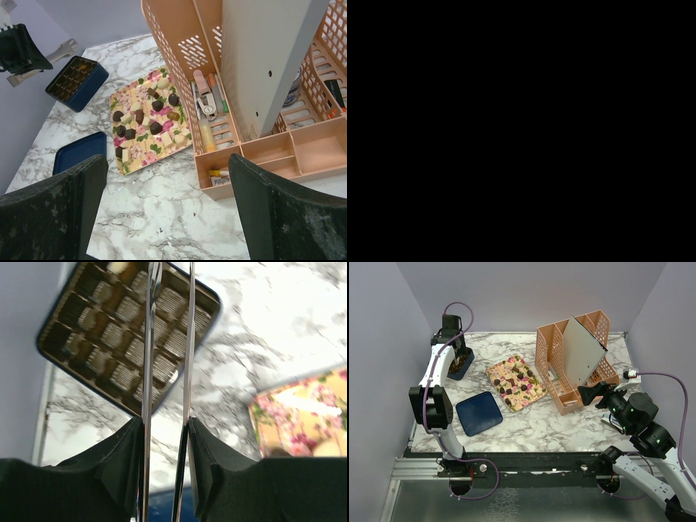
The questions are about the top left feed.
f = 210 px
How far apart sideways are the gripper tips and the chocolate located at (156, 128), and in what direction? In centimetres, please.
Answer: left 4.0
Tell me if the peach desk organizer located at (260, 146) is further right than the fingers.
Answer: yes
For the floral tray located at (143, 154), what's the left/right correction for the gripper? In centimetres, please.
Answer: left 7.2
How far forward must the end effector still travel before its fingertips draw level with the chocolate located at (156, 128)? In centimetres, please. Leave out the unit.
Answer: 27.4
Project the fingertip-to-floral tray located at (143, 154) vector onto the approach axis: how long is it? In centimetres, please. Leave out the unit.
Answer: 22.1
